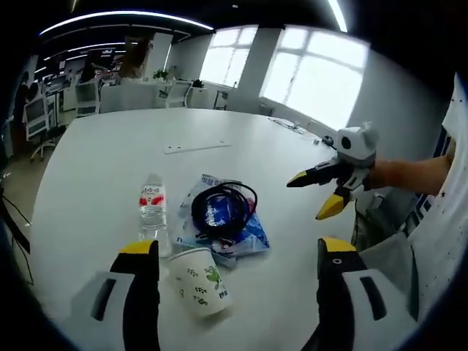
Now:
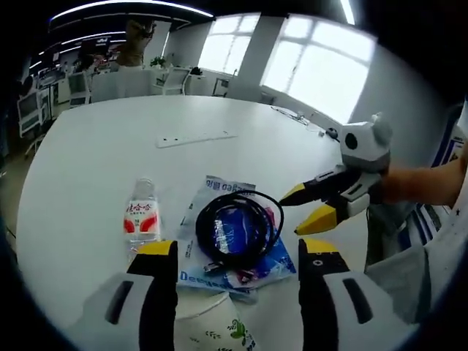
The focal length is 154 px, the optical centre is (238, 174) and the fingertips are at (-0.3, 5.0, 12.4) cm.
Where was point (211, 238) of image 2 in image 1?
[203, 216]
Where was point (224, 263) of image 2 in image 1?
[211, 232]
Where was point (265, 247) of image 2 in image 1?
[242, 223]
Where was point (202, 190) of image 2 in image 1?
[198, 185]
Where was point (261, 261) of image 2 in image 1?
[239, 233]
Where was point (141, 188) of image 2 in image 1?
[153, 178]
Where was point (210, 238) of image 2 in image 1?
[202, 215]
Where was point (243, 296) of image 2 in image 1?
[223, 259]
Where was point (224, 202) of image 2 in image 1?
[214, 191]
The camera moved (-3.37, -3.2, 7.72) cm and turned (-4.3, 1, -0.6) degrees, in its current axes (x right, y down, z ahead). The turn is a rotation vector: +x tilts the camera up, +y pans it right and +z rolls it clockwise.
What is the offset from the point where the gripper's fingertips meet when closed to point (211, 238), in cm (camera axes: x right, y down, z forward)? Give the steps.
In image 1: (203, 216)
Lens distortion: too large to triangulate
Depth ≈ 19.3 cm
Right of the camera ≈ -3.6 cm
Down from the camera ≈ 8.8 cm
From the fingertips = (right, down, depth) − fingertips = (-3.6, 8.8, 19.3) − (-0.3, 5.0, 12.4) = (-3.3, 3.8, 6.9) cm
If I closed now, would that point be between the fingertips? no
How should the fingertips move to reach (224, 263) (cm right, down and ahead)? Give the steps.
In image 1: (211, 232)
Lens distortion: too large to triangulate
Depth ≈ 16.9 cm
Right of the camera ≈ -1.7 cm
Down from the camera ≈ 11.2 cm
From the fingertips = (right, down, depth) − fingertips = (-1.7, 11.2, 16.9) − (-0.3, 5.0, 12.4) = (-1.4, 6.2, 4.5) cm
If I closed now, would that point be between the fingertips? no
